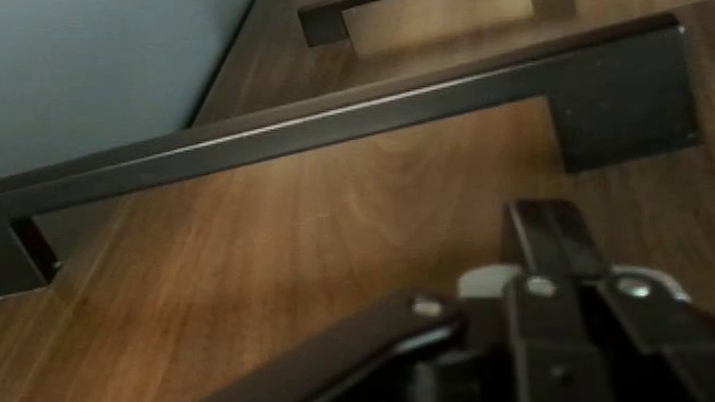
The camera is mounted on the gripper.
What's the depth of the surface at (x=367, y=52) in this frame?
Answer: That's 64.7 centimeters.
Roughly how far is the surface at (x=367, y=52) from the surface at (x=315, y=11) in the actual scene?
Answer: About 6.3 centimeters apart.
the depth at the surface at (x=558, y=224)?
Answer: 15.2 centimeters from the camera.
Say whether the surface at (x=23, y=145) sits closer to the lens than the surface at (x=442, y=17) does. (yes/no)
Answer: Yes.
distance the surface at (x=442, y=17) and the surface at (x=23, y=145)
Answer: approx 34.0 centimeters
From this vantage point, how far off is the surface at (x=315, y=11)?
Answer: I'd say 67.2 centimeters.
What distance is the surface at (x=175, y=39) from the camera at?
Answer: 65.9 centimeters.
